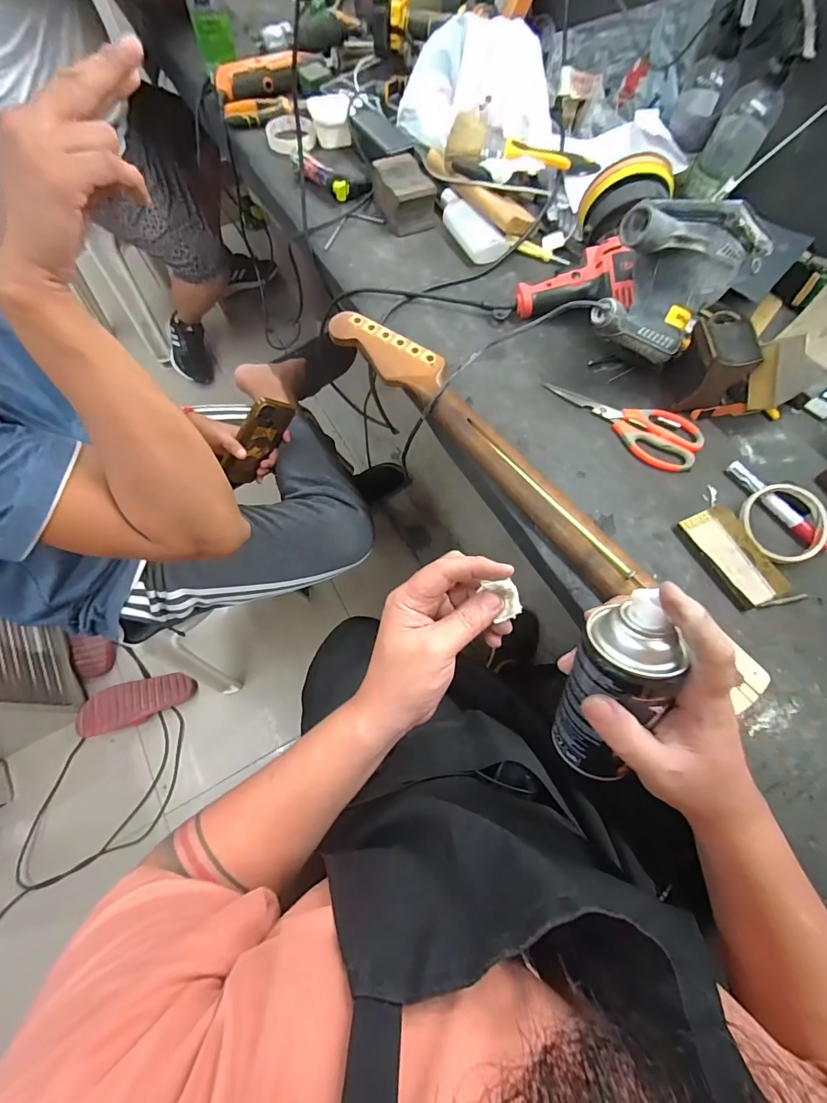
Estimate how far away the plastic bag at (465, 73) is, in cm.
67.0
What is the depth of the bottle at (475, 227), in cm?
66.6
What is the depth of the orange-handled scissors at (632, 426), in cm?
53.8
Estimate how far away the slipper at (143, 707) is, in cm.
107.2
